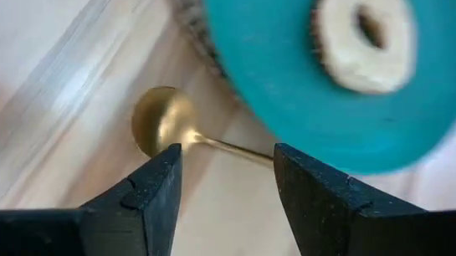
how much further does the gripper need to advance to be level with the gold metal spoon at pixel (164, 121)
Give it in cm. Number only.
5.4
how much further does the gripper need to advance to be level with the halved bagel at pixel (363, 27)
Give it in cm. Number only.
12.2
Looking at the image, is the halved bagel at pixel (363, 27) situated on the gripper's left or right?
right
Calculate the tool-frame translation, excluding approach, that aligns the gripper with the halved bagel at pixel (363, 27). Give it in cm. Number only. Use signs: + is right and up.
[11.3, 4.4]
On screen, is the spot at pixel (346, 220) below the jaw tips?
Yes
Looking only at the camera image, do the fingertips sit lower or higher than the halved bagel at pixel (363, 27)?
Lower
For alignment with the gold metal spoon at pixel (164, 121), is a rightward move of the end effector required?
No
